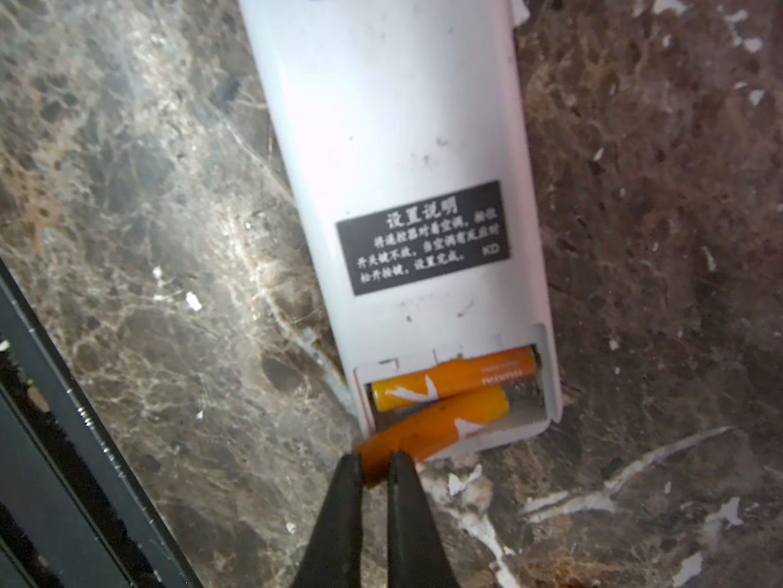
Q1. Does the hand show up to the right of the tilted battery near (x=442, y=420) in the frame?
[A] Yes [B] No
A1. B

Q2. In this photo, is the gripper on the right or the left side of the seated battery near (x=460, y=375)?
[A] left [B] right
A2. A

